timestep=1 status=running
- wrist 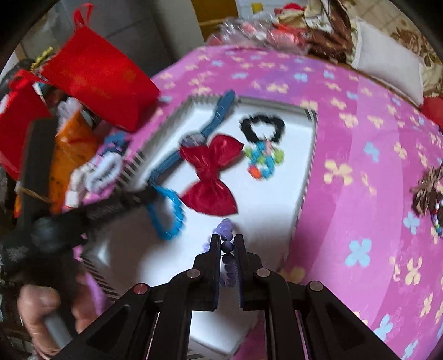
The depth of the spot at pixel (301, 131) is 23cm.
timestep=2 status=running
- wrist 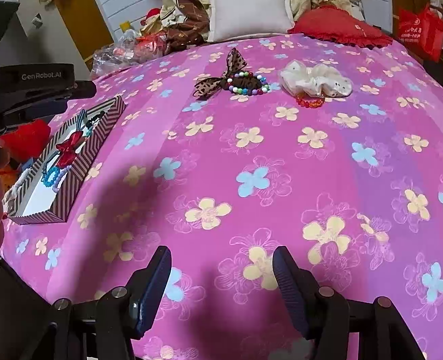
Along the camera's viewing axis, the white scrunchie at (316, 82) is 29cm out.
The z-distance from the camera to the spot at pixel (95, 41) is 105cm.
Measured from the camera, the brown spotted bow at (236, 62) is 39cm away.
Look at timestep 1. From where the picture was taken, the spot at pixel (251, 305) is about 7cm away.
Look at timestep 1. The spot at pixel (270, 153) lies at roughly 21cm from the camera.
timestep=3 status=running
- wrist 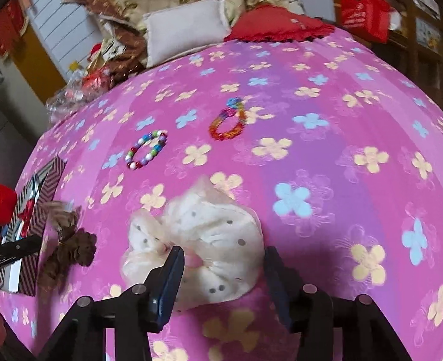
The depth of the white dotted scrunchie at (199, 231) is 13cm.
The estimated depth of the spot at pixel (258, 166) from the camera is 20cm.
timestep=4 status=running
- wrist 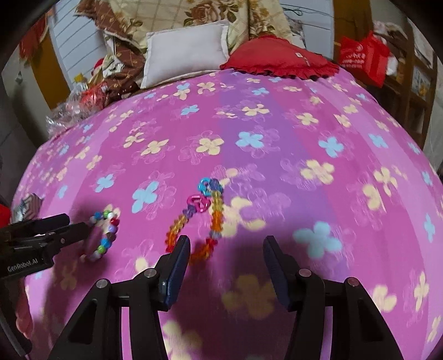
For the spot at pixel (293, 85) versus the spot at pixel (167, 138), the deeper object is the spot at pixel (293, 85).
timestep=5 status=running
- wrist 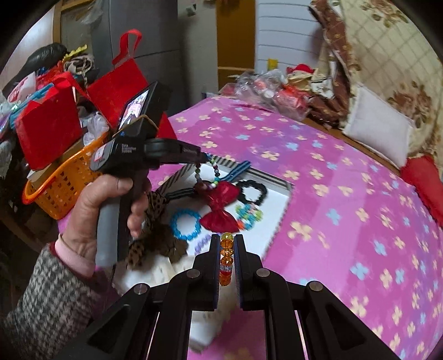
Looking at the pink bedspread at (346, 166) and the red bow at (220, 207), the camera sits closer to the red bow.
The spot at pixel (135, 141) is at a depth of 14cm.
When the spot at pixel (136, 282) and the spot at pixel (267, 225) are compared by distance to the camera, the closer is the spot at pixel (136, 282).
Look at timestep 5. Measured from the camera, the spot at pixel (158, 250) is 25cm away.
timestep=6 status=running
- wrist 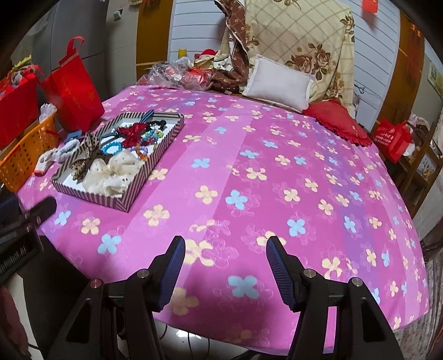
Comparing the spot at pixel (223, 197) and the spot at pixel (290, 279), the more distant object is the spot at pixel (223, 197).
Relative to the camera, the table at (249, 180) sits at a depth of 34cm.
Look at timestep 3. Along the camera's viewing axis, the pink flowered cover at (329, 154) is 19cm out.
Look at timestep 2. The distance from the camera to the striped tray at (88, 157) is 33cm.
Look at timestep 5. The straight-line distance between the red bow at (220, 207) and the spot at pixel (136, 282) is 20cm.
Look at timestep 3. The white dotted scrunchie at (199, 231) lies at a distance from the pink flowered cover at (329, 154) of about 16cm.
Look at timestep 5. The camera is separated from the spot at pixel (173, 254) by 25cm.
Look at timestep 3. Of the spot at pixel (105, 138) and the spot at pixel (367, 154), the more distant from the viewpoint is the spot at pixel (105, 138).
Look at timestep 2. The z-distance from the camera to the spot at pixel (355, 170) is 20cm.
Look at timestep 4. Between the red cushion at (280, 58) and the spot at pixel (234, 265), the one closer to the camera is the spot at pixel (234, 265).
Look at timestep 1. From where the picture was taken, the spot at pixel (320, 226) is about 16cm away.
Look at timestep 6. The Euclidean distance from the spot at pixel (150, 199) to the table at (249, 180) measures 19cm.
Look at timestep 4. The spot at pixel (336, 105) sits 26cm from the camera.
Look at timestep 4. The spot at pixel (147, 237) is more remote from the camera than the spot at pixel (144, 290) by 9cm.
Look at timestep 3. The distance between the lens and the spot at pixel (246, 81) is 34cm.
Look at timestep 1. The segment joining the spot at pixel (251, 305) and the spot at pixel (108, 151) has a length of 35cm.
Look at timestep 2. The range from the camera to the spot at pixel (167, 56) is 74cm.
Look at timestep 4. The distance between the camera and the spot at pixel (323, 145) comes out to 19cm.
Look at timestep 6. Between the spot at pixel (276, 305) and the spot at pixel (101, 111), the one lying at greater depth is the spot at pixel (101, 111).
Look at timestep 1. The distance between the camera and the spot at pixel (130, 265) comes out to 18cm.
